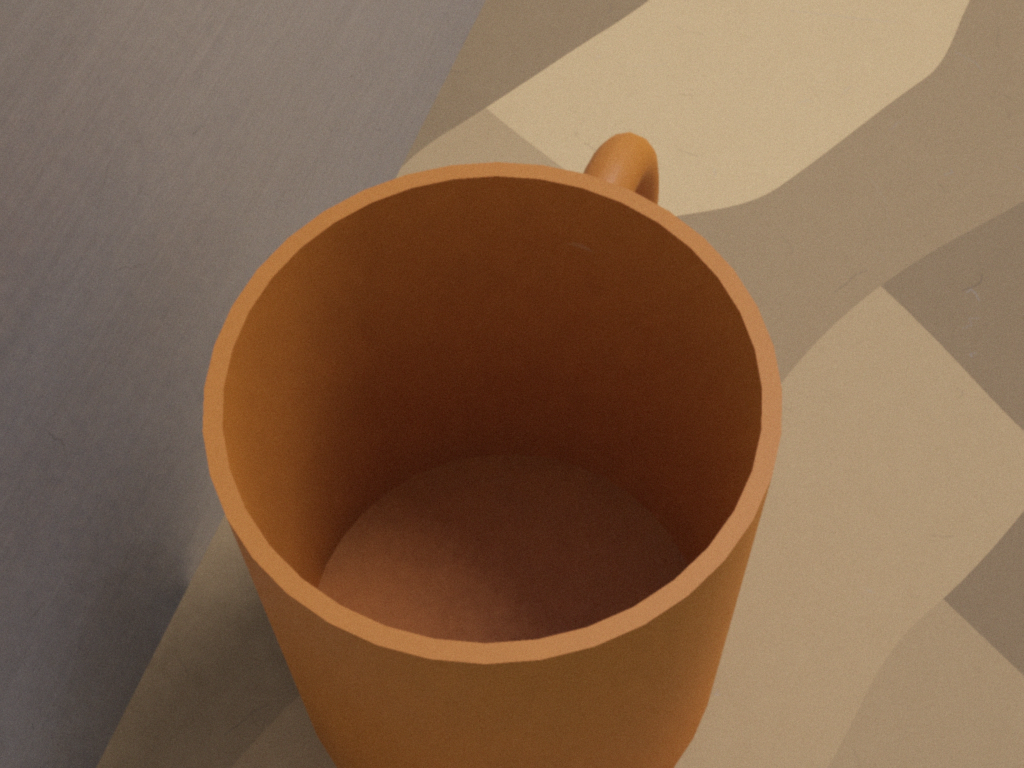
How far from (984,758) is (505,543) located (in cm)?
10.7

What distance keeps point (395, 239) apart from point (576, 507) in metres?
0.093

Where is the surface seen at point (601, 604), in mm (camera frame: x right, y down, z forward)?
(19, 46, 317)

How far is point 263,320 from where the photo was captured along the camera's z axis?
0.803ft

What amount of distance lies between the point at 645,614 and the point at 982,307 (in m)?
0.181

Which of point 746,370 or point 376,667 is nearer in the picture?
point 376,667

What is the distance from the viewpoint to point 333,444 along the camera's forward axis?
29.6cm

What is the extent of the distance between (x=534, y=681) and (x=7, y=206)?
101 mm

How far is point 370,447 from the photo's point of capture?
1.019 feet

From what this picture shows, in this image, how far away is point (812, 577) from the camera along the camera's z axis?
323 millimetres

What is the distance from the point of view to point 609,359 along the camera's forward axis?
0.290 m

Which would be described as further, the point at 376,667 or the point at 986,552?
the point at 986,552

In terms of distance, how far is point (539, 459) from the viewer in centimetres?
33.5

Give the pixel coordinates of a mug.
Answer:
(498, 464)

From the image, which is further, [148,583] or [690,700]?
[148,583]

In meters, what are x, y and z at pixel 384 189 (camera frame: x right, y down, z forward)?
(-0.021, -0.032, 0.250)

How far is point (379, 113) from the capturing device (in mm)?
355

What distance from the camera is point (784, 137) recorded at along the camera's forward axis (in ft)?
1.266
